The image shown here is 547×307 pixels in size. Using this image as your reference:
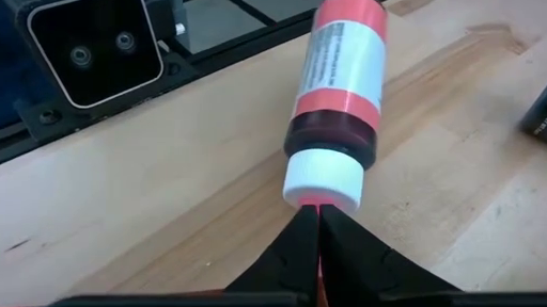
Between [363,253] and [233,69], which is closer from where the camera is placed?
[363,253]

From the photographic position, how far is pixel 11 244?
121 mm

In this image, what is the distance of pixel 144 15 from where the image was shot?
14.6cm

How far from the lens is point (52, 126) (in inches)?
6.13

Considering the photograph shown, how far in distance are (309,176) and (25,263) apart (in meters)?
0.098

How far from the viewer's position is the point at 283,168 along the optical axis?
14.5 cm

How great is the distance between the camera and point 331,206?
102 mm

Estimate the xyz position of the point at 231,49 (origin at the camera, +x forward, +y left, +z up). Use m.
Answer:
(0.202, 0.024, 0.059)

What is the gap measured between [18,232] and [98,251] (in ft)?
0.099

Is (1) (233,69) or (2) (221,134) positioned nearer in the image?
(2) (221,134)

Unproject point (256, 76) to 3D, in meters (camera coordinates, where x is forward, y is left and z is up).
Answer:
(0.187, 0.008, 0.041)

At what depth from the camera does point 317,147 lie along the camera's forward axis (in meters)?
0.111

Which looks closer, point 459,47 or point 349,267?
point 349,267

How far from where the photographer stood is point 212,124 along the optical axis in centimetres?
16.2

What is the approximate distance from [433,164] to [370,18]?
67mm

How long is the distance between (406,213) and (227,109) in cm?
9.4

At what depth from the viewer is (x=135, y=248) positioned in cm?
12.1

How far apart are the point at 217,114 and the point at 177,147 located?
2.6cm

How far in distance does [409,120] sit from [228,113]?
0.088 meters

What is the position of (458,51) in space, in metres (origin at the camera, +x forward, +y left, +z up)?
(0.209, -0.115, 0.063)

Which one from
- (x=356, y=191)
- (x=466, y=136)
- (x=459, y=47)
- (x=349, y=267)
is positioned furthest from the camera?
(x=459, y=47)

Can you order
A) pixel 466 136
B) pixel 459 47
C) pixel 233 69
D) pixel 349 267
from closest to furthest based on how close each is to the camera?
pixel 349 267 → pixel 466 136 → pixel 233 69 → pixel 459 47

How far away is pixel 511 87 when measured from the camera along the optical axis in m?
0.187
